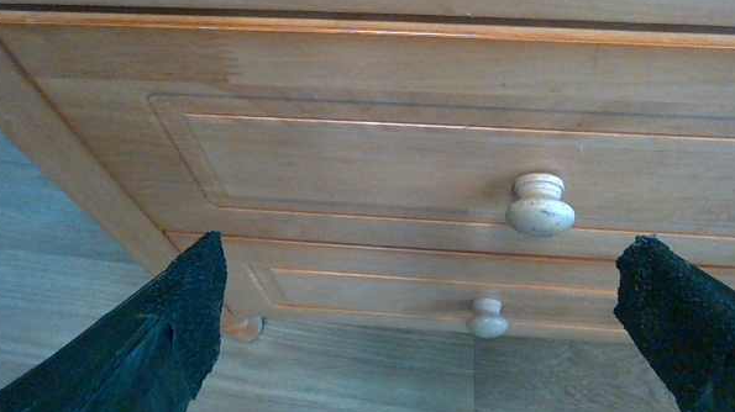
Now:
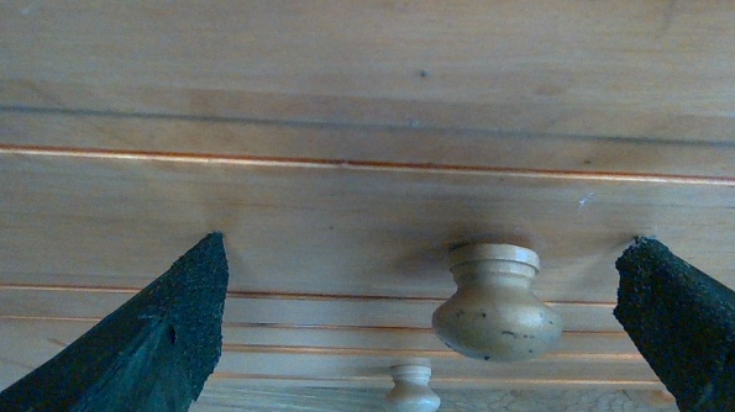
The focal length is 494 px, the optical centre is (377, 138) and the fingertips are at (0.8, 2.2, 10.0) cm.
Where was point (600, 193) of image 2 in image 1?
[589, 141]
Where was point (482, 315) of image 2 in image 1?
[531, 203]
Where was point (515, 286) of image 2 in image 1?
[549, 194]
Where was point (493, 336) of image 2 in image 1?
[537, 213]
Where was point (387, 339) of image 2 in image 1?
[470, 267]
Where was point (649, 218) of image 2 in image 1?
[619, 158]
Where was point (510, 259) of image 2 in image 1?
[545, 180]
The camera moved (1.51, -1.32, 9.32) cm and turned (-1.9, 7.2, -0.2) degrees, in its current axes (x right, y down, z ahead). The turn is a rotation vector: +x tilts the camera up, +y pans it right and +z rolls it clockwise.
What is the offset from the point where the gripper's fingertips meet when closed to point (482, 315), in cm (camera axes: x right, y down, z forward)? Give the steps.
Match in image 1: (531, 203)
Lens distortion: small
Corrected for the turn = (531, 203) rotated by (1.9, -7.2, 0.2) degrees = (464, 185)
Disparity in y = 185 − 315 = -130 px
Pixels from centre = 185 − 138 = 47 px
Depth = (focal length × move down − pixels from centre × move ahead) / disparity = (494 × (-1.32) − 47 × 9.32) / (-130) = (-652.08 − 438.04) / (-130) = -1090.12 / (-130) = 8.4 cm
Right of the camera = (x − centre x) × depth / focal length = (482 − 377) × 8.4 / 494 = 1.8 cm
Down from the camera = (y − centre y) × depth / focal length = (315 − 138) × 8.4 / 494 = 3.0 cm
Offset = (right, down, depth) − fingertips = (1.8, 3.0, 8.4) − (0.8, 2.2, 10.0) = (1.0, 0.8, -1.6) cm
Between the fingers? yes
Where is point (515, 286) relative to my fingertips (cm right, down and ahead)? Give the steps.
Match in image 1: (549, 194)
Lens distortion: small
Corrected for the turn = (549, 194) rotated by (1.9, -7.2, 0.2) degrees = (481, 176)
Disparity in y = 176 − 286 = -110 px
Pixels from centre = 176 − 138 = 38 px
Depth = (focal length × move down − pixels from centre × move ahead) / disparity = (494 × (-1.32) − 38 × 9.32) / (-110) = (-652.08 − 354.16) / (-110) = -1006.24 / (-110) = 9.1 cm
Right of the camera = (x − centre x) × depth / focal length = (515 − 377) × 9.1 / 494 = 2.5 cm
Down from the camera = (y − centre y) × depth / focal length = (286 − 138) × 9.1 / 494 = 2.7 cm
Offset = (right, down, depth) − fingertips = (2.5, 2.7, 9.1) − (0.8, 2.2, 10.0) = (1.7, 0.5, -0.9) cm
Between the fingers? yes
